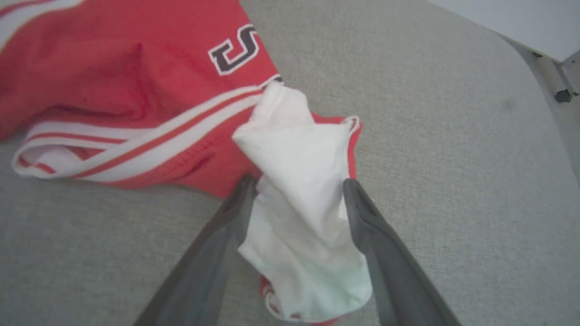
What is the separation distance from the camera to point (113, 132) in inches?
4.59

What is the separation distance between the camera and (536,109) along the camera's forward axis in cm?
24.2

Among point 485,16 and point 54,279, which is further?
point 485,16

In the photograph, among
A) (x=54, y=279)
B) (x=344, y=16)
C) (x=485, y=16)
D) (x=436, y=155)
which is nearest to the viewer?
(x=54, y=279)

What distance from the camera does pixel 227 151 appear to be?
0.387ft

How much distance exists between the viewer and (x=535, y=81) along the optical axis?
269 mm

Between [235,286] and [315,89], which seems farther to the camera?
[315,89]

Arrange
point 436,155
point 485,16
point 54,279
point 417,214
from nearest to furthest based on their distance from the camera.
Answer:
point 54,279
point 417,214
point 436,155
point 485,16

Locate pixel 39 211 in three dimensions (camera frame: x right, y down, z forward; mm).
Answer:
(-125, 24, 106)

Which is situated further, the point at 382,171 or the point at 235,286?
the point at 382,171

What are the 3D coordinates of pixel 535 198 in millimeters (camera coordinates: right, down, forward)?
(221, 31, 187)

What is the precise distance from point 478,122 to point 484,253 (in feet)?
0.391

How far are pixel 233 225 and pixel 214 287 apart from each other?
0.066ft

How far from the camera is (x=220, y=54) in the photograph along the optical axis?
0.131 metres

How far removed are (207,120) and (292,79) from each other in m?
0.085

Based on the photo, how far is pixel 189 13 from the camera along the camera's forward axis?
0.127 meters

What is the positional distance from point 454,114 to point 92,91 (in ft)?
0.879

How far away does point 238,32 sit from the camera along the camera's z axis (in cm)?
13.7

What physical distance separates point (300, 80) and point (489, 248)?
19.2cm

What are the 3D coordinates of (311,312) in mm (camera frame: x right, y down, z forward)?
(11, 71, 105)

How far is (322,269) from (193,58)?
0.134m

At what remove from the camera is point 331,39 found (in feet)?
0.643

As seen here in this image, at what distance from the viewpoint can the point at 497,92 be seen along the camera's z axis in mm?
231
